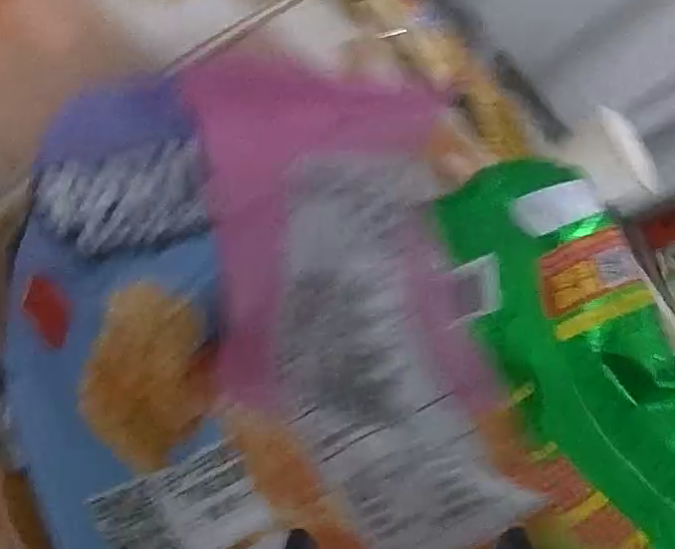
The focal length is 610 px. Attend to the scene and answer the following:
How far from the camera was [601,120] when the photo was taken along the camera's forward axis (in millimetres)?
443

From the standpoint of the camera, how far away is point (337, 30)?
38.7cm

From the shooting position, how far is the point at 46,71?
199 mm

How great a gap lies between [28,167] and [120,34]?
96mm

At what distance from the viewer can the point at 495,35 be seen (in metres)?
1.098

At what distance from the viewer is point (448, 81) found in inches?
17.41

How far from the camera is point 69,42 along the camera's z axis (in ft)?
0.706

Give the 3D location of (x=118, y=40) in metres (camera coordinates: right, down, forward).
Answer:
(-0.092, -0.102, 0.236)

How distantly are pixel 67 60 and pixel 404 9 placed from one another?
30.6 cm

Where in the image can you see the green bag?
(608, 370)

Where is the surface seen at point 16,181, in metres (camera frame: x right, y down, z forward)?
(-0.097, -0.032, 0.167)

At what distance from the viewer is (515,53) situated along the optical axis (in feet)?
3.634

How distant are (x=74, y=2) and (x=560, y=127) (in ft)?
3.029

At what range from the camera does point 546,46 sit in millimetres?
1086

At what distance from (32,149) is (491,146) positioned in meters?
0.342
